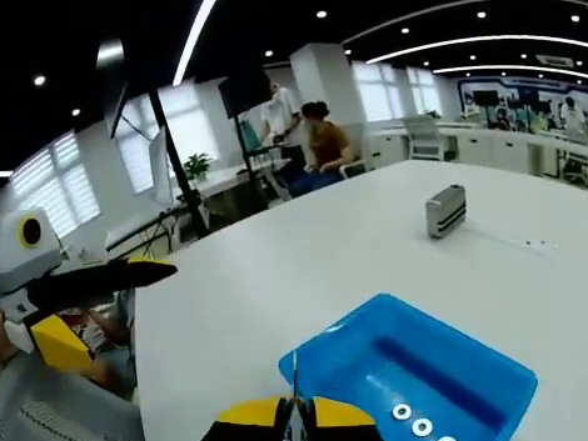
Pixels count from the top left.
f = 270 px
Operator: What distance is there between the surface at (215, 158) and the surface at (479, 96)?
Robot: 4.65 m
Operator: how far behind the surface at (155, 376), depth-wise, is the surface at (479, 96)?
Robot: Estimated 3.17 m.
Operator: The surface at (76, 206) — depth?
Robot: 3.17 m.
Operator: What depth does the camera see the surface at (274, 181) at?
Robot: Somewhere near 2.34 m.
